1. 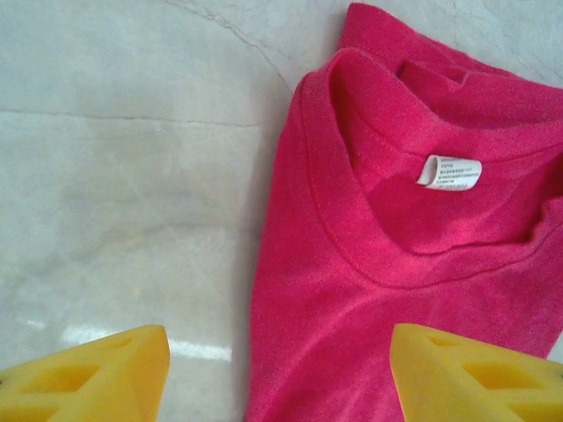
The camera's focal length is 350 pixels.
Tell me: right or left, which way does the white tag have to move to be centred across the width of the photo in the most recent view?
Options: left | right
left

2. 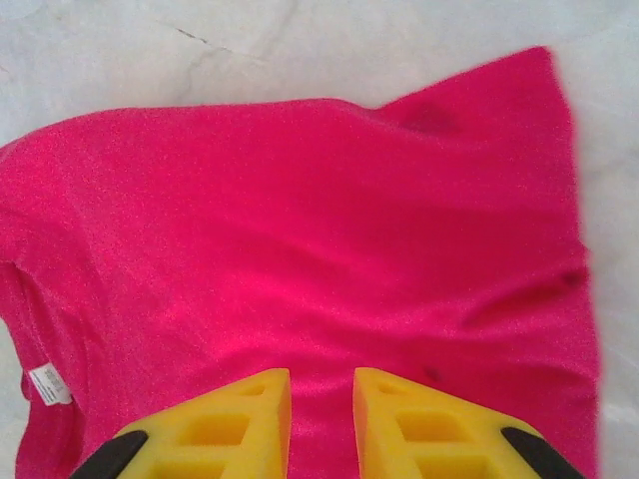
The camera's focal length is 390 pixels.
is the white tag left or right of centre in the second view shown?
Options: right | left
left

